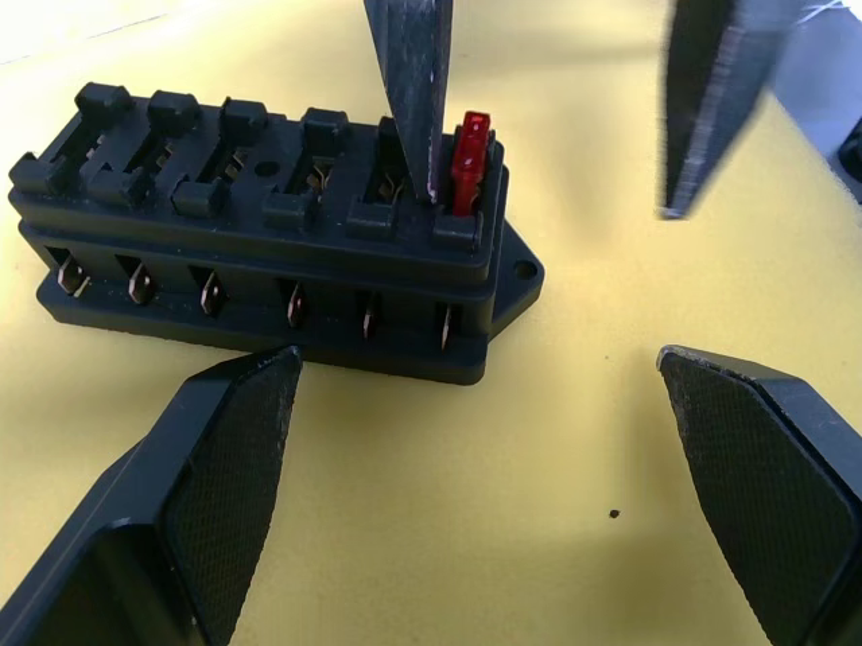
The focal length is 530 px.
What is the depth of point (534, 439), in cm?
10.3
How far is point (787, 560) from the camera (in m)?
0.066
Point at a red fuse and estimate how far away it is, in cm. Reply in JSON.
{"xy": [468, 162], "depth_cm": 9.1}
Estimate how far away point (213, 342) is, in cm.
11.1
